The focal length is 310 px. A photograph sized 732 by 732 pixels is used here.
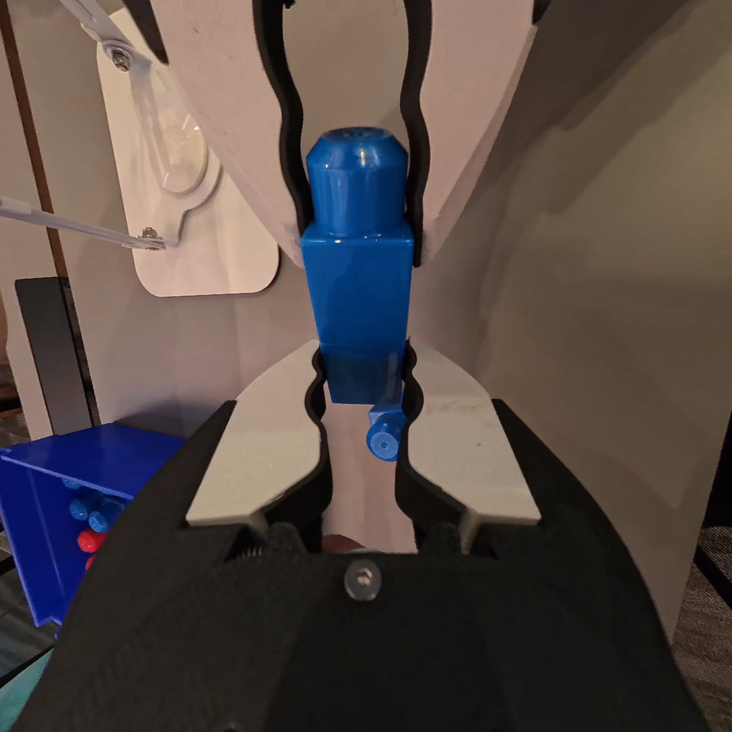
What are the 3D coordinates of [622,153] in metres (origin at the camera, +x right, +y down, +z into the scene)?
(0.139, -0.115, 0.166)

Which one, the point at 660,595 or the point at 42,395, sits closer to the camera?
the point at 660,595

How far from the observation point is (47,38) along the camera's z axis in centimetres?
28.6

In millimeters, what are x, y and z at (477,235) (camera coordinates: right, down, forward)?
(72, -85, 199)

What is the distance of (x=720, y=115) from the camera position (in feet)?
0.493

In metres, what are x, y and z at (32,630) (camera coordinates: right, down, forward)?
(-2.847, 2.263, 2.625)

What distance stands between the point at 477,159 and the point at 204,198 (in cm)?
25.3

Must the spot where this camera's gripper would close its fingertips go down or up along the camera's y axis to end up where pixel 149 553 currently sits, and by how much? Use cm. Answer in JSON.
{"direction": "down", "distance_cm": 4.4}

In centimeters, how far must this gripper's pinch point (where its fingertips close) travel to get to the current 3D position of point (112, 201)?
33.1

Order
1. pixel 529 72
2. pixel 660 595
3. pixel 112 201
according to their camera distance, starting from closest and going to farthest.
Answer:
pixel 529 72 → pixel 660 595 → pixel 112 201

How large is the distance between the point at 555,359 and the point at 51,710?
23.3cm

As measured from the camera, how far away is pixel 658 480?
19.2 centimetres

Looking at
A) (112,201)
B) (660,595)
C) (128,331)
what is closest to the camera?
(660,595)

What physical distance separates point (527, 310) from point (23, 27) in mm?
528

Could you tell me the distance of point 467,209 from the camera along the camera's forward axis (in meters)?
0.198

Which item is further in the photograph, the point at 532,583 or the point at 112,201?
the point at 112,201

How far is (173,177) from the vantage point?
0.257 metres

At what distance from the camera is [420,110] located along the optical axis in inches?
2.80

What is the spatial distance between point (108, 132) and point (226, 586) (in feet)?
1.336

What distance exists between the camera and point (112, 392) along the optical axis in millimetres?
367

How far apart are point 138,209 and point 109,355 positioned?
171mm

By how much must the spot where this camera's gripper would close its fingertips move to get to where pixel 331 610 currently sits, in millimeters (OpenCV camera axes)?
(-5, 47, -97)

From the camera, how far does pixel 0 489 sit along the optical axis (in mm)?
299

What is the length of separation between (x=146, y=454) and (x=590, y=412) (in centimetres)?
37.1

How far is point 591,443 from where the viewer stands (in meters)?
0.201

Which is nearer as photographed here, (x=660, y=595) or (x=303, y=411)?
(x=303, y=411)

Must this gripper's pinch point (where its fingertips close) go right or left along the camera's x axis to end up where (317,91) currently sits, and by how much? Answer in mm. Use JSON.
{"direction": "left", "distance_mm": 34}
